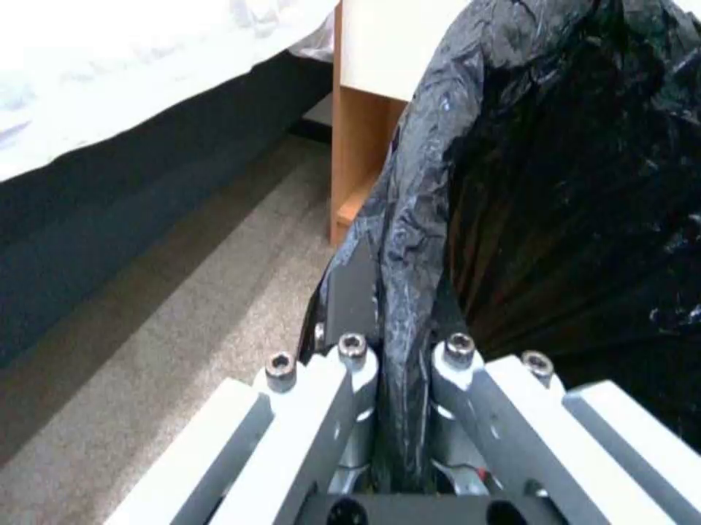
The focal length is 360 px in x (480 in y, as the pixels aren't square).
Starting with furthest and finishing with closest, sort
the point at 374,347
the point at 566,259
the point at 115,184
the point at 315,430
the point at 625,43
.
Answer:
the point at 115,184 → the point at 566,259 → the point at 625,43 → the point at 374,347 → the point at 315,430

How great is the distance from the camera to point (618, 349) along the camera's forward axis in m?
0.204

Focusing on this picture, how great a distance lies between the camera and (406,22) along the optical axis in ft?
1.822

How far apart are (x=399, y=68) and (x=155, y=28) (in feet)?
1.231

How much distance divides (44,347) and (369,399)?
729 millimetres

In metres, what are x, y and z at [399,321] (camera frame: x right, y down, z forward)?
(0.013, 0.012, 0.093)

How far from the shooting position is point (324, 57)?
706 millimetres

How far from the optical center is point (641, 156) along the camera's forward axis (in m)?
0.162

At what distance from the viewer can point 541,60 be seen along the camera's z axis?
0.124m

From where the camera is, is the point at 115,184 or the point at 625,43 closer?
the point at 625,43

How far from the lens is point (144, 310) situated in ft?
2.187

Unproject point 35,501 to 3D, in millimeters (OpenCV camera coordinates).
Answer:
(-403, 230, 453)

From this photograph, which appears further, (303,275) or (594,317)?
(303,275)

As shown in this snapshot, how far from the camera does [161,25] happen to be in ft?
1.145

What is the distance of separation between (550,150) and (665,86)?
0.144ft

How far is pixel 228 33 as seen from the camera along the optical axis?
16.79 inches

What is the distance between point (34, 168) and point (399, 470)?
401 mm

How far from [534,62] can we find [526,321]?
0.128 m

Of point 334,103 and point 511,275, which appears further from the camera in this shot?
point 334,103

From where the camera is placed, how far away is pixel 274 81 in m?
0.650

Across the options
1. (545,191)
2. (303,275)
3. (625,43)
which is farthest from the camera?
(303,275)

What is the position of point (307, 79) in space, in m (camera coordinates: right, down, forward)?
(-0.089, -0.296, 0.764)

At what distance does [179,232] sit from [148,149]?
40.8 centimetres
